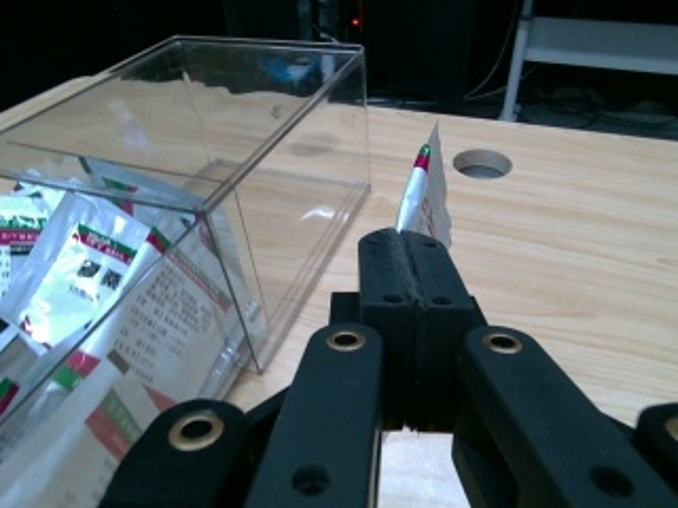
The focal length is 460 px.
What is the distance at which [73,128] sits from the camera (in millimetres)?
283

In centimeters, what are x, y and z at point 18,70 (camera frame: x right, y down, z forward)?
(-76.6, -43.9, 112.8)

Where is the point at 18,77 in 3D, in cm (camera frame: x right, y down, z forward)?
(-76.8, -42.5, 113.1)

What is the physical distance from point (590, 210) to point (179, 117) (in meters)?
0.319

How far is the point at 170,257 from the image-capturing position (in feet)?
0.590

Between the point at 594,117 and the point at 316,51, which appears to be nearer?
the point at 316,51

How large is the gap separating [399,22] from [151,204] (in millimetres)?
1617

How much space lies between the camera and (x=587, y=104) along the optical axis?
1792mm

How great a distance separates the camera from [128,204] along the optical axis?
20.1 cm

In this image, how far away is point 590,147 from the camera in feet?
1.303

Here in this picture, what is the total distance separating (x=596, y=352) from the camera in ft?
0.794

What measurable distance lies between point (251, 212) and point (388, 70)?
1.657 metres

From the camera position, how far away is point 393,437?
21.7cm

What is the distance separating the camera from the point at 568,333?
25.3cm

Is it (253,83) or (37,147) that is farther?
(253,83)

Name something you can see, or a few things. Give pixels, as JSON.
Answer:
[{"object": "box", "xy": [232, 159]}, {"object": "sachet", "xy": [424, 191]}]

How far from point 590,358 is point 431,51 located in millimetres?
1499

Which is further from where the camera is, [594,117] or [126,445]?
[594,117]
